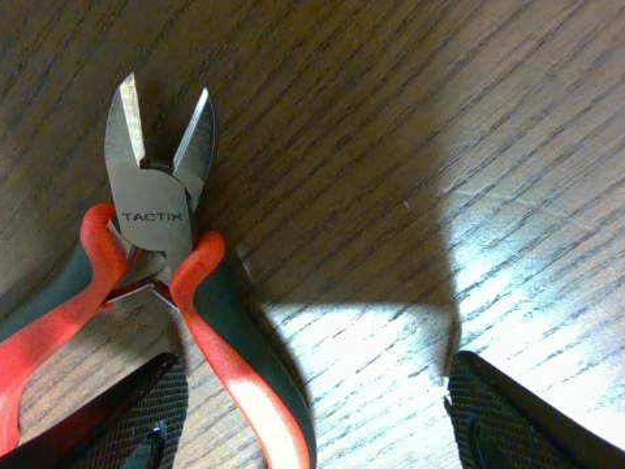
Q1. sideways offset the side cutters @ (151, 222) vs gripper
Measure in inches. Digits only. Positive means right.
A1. -1.1

